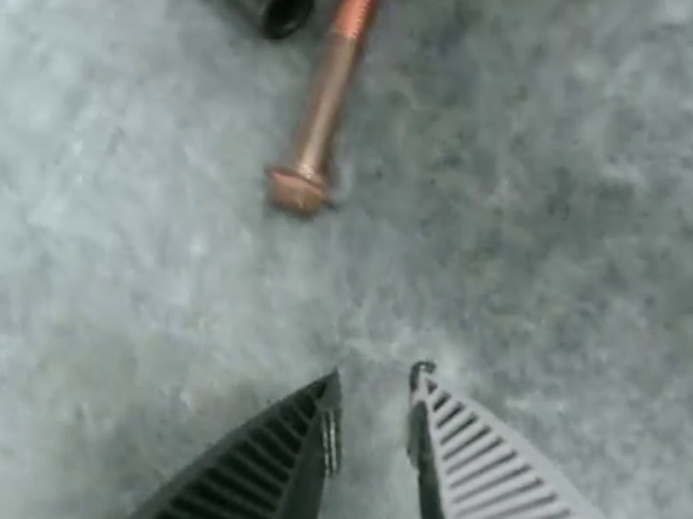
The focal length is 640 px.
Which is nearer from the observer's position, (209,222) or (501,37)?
(501,37)

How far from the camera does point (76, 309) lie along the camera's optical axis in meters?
0.20

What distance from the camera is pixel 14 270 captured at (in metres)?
0.21

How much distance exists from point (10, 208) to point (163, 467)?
9.9cm

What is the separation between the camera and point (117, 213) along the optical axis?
0.20 meters

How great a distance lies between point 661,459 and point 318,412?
2.98 inches

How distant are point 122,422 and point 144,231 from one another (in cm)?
5.6

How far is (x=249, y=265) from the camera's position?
0.585 ft

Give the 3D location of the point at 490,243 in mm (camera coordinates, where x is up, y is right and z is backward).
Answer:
(4, 35, -152)

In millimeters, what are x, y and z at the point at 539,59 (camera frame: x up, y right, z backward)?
(47, 46, -152)

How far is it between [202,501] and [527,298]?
88 mm

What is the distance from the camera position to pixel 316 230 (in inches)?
6.76

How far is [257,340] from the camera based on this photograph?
0.574 ft

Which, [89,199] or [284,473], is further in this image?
[89,199]

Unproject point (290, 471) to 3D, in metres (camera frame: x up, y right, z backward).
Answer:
(-0.034, -0.009, -0.101)

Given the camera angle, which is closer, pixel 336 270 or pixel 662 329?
pixel 662 329

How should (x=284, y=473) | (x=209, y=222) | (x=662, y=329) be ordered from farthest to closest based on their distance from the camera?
(x=209, y=222) → (x=662, y=329) → (x=284, y=473)

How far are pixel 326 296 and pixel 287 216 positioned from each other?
2.5cm

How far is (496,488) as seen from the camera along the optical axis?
92 millimetres

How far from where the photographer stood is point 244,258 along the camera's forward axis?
179mm

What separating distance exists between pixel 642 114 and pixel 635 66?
0.01 metres

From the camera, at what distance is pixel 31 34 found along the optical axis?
217 mm

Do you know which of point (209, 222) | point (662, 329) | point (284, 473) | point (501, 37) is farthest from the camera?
point (209, 222)
